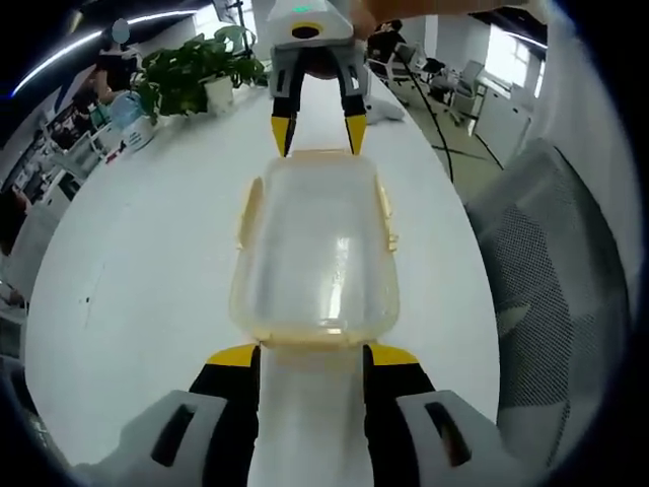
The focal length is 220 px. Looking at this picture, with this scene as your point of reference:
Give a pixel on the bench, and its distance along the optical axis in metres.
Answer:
(142, 264), 0.228 metres

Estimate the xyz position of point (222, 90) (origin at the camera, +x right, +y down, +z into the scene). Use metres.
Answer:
(-0.255, -0.401, 0.405)

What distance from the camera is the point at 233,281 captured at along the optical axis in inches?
8.37

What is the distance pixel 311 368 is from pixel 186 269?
0.604 ft

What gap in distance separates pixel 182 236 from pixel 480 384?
404 millimetres

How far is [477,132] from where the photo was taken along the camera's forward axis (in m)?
2.039

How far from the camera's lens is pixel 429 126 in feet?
6.661

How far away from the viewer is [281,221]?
244 millimetres

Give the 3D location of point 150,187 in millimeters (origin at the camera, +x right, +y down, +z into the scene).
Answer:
(-349, -120, 325)

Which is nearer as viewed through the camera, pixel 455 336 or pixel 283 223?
pixel 455 336

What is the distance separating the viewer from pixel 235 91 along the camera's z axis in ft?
2.023

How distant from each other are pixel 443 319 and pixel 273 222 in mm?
216

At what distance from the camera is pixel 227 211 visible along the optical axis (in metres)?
0.271

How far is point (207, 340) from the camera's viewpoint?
0.180 meters

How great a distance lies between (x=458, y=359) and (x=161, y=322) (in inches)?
12.78

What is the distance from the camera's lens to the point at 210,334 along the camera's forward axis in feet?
0.602

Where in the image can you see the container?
(314, 249)

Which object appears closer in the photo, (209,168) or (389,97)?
(209,168)
